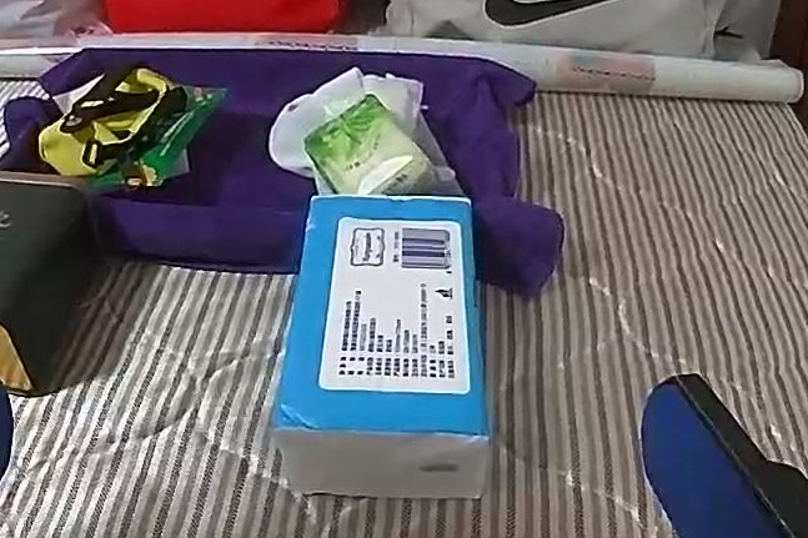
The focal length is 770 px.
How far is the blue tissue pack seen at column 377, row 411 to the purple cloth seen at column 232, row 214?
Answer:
181 millimetres
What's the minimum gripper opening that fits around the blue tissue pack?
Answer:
89 millimetres
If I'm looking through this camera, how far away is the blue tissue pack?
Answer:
308 millimetres
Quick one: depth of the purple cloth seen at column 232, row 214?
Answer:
454 millimetres
